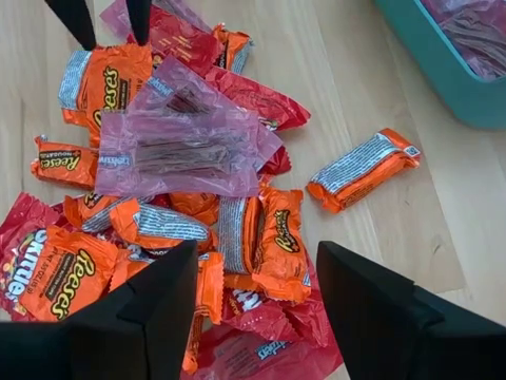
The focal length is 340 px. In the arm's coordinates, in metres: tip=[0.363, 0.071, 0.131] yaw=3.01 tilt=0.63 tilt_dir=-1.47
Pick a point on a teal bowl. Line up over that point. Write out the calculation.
Teal bowl: pixel (498, 103)
Spot straight below the gripper: (273, 264)
Offset right in the picture ≈ 0.134 m
Offset up in the picture ≈ 0.090 m
Picture right, in the arm's axes = (cos(yaw), sin(yaw)) = (cos(3.01), sin(3.01)) = (-0.991, 0.131)
Picture up, in the arm's axes = (-sin(yaw), cos(yaw)) = (-0.131, -0.991)
Move = offset right × picture right + offset up × picture up = 0.134 × (-0.991, 0.131) + 0.090 × (-0.131, -0.991) = (-0.145, -0.072) m
New position = tip + move = (0.363, 0.071) + (-0.145, -0.072) = (0.218, -0.001) m
Length of the move = √((-0.145)² + (-0.072)²) = 0.162 m
Already lined up (within 0.02 m)? 0.162 ≥ 0.02, so no
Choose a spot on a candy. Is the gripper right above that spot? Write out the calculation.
Candy: pixel (348, 178)
Spot straight below the gripper: (273, 264)
Offset right in the picture ≈ 0.051 m
Offset up in the picture ≈ 0.056 m
Picture right, in the arm's axes = (cos(yaw), sin(yaw)) = (cos(3.01), sin(3.01)) = (-0.991, 0.131)
Picture up, in the arm's axes = (-sin(yaw), cos(yaw)) = (-0.131, -0.991)
Move = offset right × picture right + offset up × picture up = 0.051 × (-0.991, 0.131) + 0.056 × (-0.131, -0.991) = (-0.058, -0.049) m
New position = tip + move = (0.363, 0.071) + (-0.058, -0.049) = (0.305, 0.022) m
Length of the move = √((-0.058)² + (-0.049)²) = 0.076 m
Lined up (within 0.02 m)? 0.076 ≥ 0.02, so no
